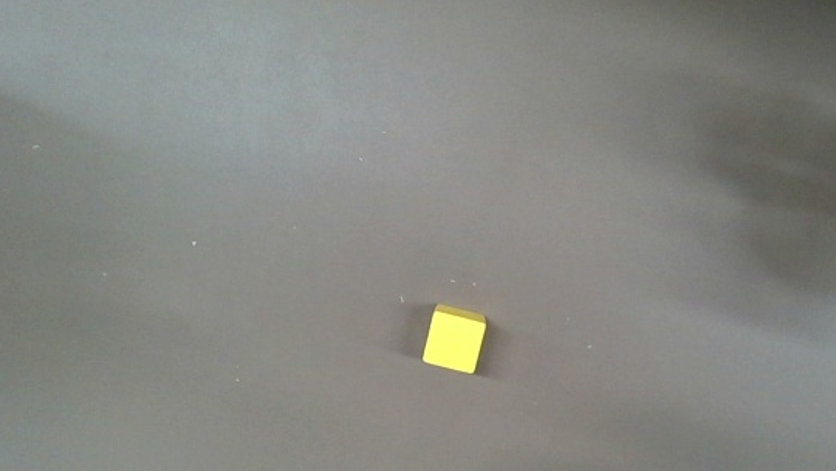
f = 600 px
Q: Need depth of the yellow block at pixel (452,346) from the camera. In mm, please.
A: 555 millimeters
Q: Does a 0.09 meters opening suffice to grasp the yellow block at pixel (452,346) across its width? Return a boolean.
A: true
